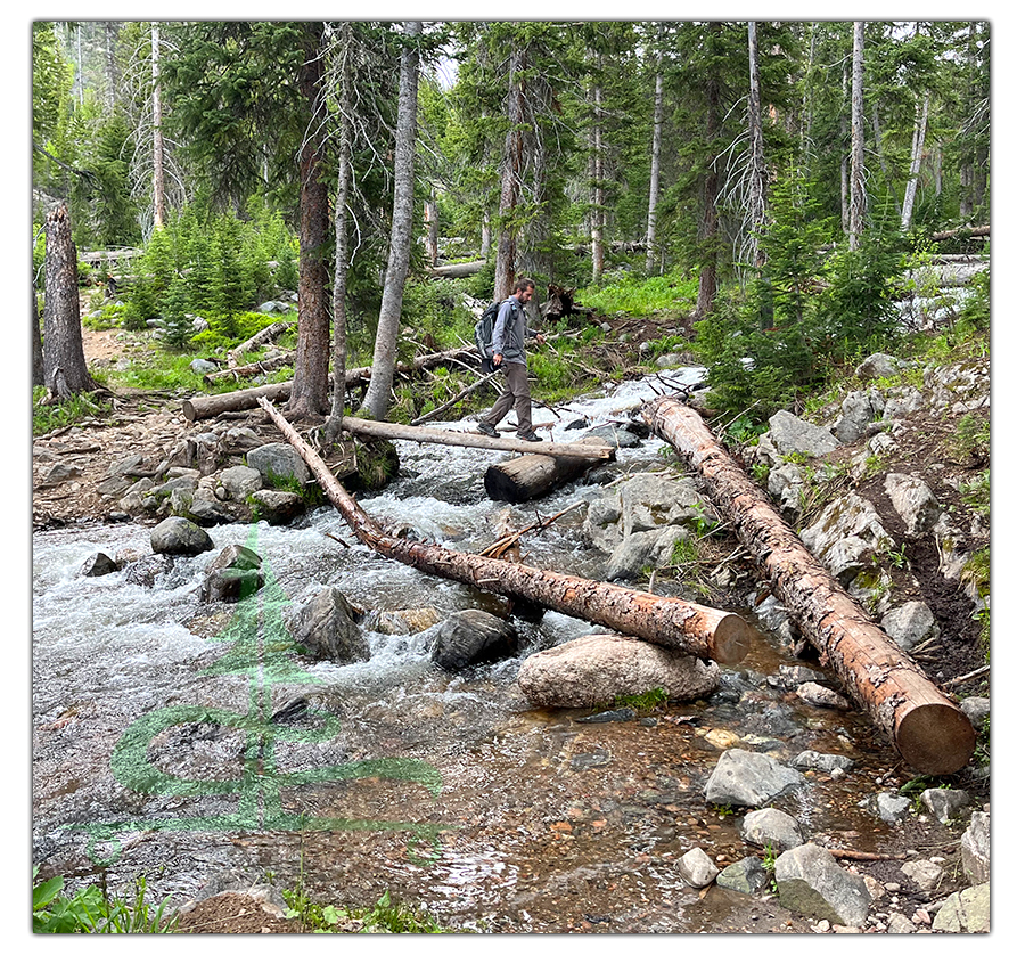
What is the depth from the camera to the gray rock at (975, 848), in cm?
340.0
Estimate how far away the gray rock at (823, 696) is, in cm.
552.0
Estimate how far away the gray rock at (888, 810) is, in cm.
418.8
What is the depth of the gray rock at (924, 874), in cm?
356.4
